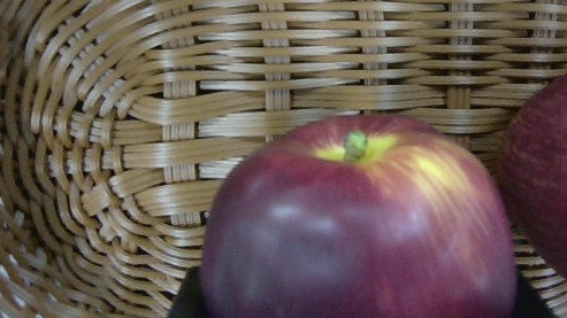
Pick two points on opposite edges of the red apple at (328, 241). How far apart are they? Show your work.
Real size ≈ 7.5 cm
Opposite edges: (205, 241), (511, 241)
Size in pixels = 511 − 205 = 306 px
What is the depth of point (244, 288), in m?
0.12
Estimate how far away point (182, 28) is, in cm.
17.6
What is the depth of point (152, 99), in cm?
17.9
